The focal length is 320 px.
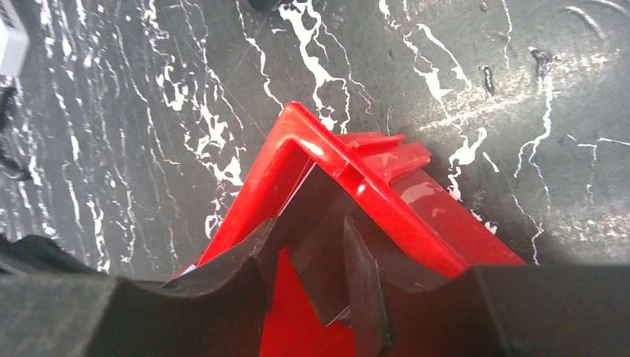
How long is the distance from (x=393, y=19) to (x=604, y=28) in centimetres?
9.1

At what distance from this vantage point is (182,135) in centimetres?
27.1

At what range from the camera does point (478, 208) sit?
163 mm

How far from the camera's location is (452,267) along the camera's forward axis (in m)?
0.089

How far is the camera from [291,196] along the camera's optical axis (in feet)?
0.467

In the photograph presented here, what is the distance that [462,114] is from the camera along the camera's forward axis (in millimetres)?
162

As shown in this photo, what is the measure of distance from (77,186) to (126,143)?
12.0cm

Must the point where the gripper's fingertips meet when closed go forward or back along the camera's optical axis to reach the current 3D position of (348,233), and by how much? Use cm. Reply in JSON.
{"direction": "back", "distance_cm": 2.0}

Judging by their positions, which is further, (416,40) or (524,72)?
(416,40)

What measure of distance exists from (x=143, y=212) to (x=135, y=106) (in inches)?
3.97

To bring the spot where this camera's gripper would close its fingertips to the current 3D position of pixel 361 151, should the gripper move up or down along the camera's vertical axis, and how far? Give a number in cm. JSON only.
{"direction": "up", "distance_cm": 3.0}

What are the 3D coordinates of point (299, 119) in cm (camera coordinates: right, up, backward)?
(-0.5, 2.1, -10.9)

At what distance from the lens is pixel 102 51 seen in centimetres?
32.1

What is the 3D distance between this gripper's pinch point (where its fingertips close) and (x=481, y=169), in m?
0.089

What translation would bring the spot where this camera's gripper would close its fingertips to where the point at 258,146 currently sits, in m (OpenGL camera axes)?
(-0.039, 0.045, -0.082)

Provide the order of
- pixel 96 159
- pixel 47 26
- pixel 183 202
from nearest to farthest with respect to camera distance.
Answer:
pixel 183 202, pixel 96 159, pixel 47 26

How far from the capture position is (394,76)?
0.177 metres

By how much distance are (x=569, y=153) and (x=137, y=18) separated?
338 millimetres

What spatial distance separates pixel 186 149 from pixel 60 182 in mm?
245

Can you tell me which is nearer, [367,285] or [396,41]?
[367,285]

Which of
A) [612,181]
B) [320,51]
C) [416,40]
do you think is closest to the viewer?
[612,181]

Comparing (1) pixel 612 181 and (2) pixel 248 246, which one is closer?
(2) pixel 248 246

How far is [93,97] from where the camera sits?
338mm

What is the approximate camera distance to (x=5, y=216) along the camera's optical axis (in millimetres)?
507

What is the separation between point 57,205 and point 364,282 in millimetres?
469

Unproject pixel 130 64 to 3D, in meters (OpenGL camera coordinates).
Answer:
(-0.173, 0.110, -0.299)

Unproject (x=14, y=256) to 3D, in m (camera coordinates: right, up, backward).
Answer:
(-0.119, -0.030, -0.126)
